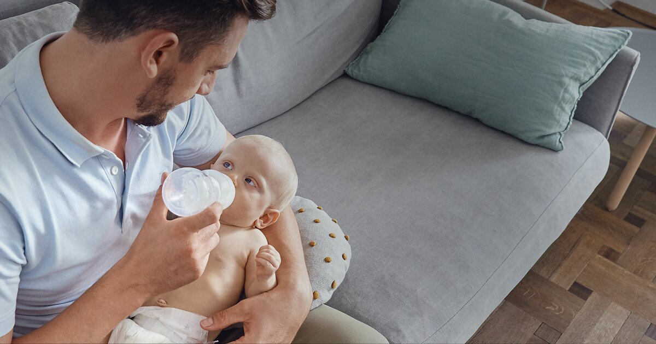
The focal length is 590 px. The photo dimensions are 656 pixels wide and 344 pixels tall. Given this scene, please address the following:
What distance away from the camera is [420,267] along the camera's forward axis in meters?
1.51

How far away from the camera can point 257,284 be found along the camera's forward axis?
1178 millimetres

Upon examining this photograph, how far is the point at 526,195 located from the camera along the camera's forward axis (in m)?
1.75

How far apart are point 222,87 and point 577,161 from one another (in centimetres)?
115

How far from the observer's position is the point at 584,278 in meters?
2.09

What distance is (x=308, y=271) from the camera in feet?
4.37

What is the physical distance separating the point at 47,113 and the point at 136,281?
30 cm

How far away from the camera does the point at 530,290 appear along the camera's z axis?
6.66 ft

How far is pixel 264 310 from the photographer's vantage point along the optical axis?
44.7 inches

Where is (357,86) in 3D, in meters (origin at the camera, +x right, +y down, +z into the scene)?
(0.11, -0.31, 2.16)

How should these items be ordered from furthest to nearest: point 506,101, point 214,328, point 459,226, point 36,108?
1. point 506,101
2. point 459,226
3. point 214,328
4. point 36,108

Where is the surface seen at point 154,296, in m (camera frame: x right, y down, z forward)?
(-0.29, 0.21, 1.00)

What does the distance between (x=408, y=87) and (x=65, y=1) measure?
1131 mm

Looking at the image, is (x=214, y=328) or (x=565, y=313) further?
(x=565, y=313)

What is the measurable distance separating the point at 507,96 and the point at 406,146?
37cm

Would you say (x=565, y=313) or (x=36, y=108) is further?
(x=565, y=313)

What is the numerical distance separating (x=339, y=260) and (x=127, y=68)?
2.26 ft

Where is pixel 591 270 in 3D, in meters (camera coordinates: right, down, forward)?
(0.95, 0.35, 2.13)

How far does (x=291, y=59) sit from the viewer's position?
194 centimetres

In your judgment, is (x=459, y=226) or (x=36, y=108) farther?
(x=459, y=226)

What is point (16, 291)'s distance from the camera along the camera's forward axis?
0.92 meters

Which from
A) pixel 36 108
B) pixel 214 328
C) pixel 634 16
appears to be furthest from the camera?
pixel 634 16

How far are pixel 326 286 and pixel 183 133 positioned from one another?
46cm
